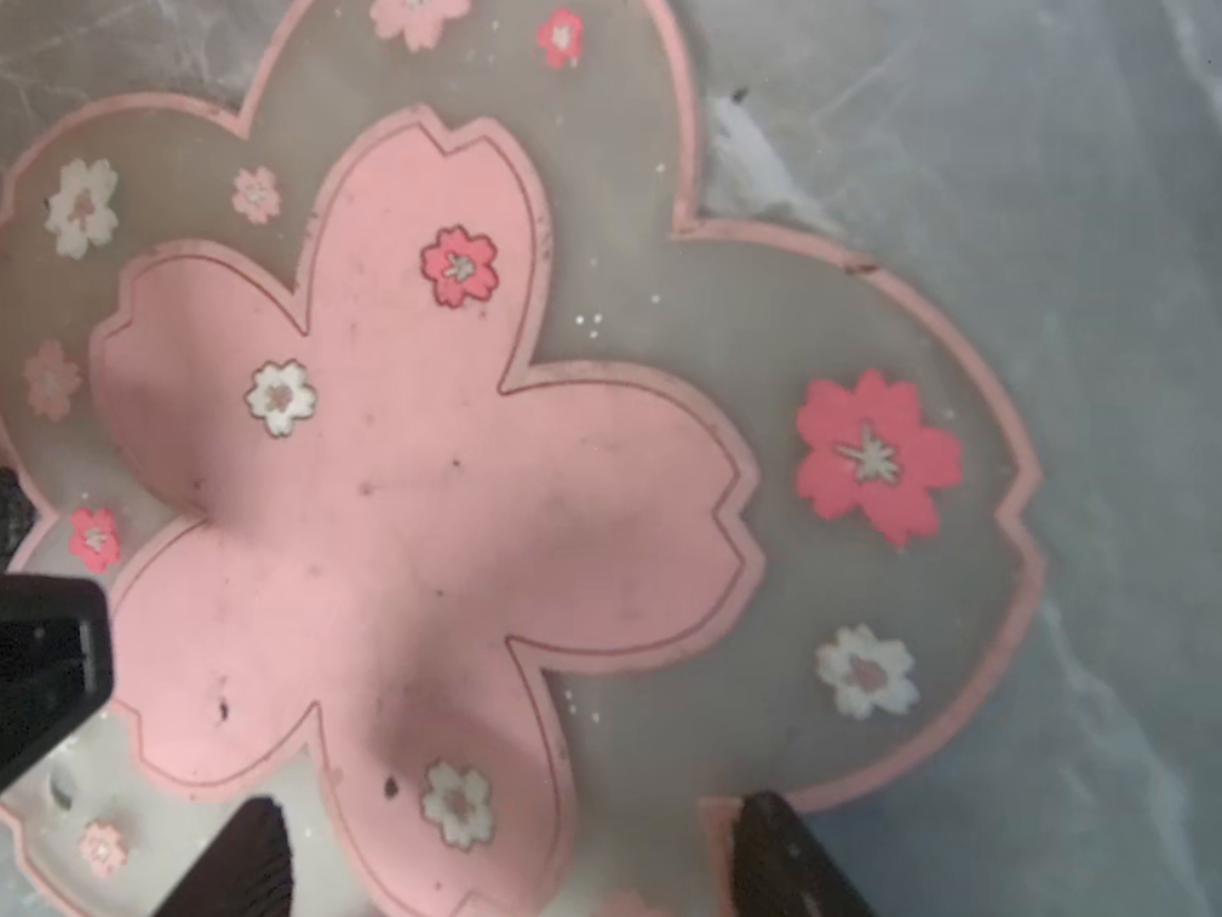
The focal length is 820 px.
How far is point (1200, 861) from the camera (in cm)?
8.3
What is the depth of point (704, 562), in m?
0.10
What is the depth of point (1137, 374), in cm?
8.6
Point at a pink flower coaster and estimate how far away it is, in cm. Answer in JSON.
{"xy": [466, 423], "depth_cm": 10.9}
